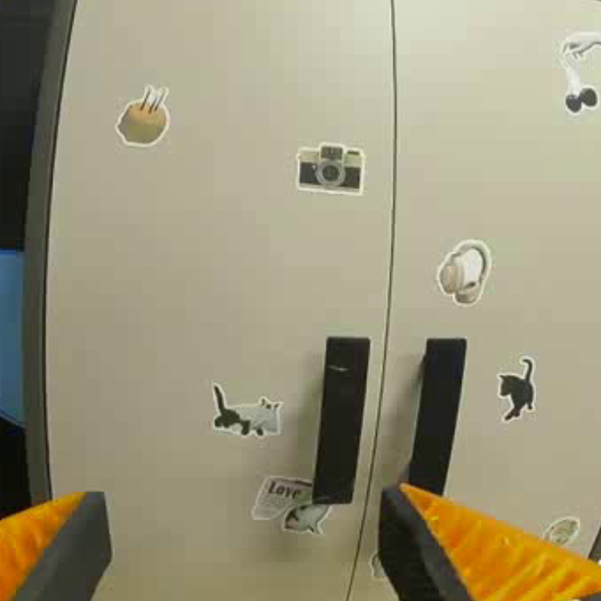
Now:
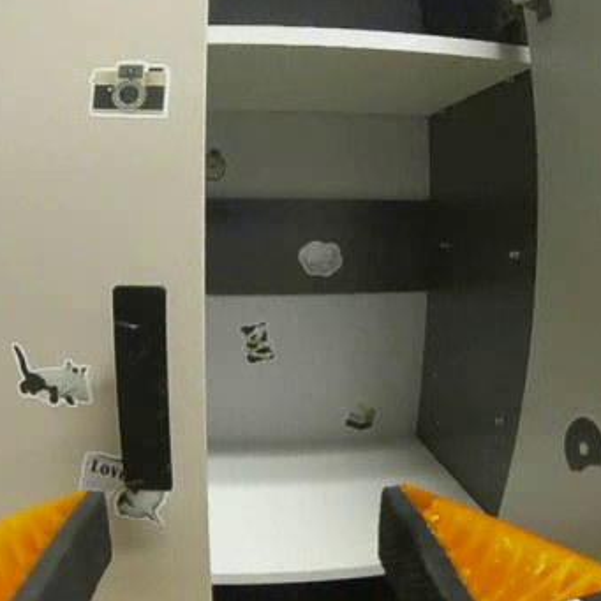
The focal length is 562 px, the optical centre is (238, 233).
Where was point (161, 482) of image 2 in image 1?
[341, 499]
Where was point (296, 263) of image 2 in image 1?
hidden
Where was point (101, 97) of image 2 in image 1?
[306, 173]
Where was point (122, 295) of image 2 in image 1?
[333, 344]
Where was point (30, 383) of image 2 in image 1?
[225, 418]
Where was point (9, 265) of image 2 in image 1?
[216, 314]
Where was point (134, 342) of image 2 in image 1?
[341, 383]
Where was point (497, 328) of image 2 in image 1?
hidden
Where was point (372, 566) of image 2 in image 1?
hidden
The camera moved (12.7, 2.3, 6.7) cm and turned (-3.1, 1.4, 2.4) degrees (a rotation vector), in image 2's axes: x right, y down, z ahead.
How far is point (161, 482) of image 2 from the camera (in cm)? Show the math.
Same point in image 1: (341, 499)
Lens distortion: too large to triangulate
Depth by eye ≈ 32.3 cm
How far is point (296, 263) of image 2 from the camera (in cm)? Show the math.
Same point in image 1: hidden, so can't triangulate
Depth by eye ≈ 67.6 cm
